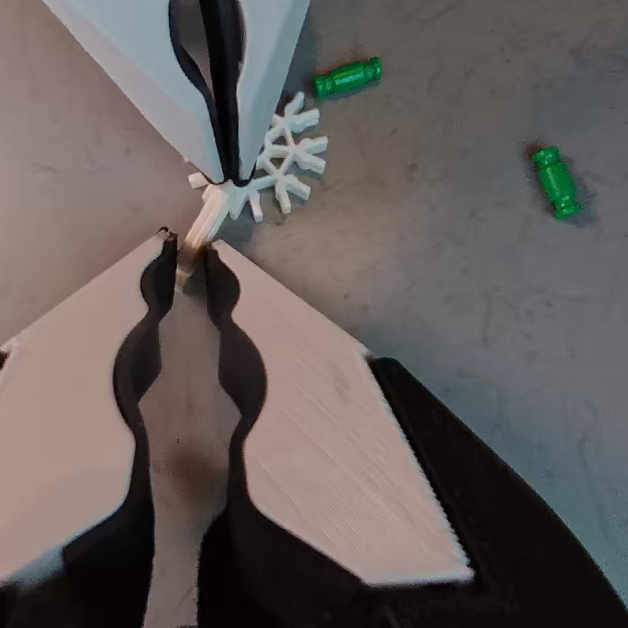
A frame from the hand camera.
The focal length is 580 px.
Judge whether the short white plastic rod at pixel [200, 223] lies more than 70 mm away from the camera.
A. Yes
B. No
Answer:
A. Yes
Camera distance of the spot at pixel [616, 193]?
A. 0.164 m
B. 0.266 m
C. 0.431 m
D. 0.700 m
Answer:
A. 0.164 m
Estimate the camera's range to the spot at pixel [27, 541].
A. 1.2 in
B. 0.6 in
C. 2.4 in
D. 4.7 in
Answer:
C. 2.4 in
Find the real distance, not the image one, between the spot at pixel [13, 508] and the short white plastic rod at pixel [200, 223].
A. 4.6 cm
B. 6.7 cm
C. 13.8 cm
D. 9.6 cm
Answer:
D. 9.6 cm
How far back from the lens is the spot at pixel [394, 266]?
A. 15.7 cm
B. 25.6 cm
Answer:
A. 15.7 cm
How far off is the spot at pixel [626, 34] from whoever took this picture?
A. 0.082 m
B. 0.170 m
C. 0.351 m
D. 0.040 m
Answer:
B. 0.170 m
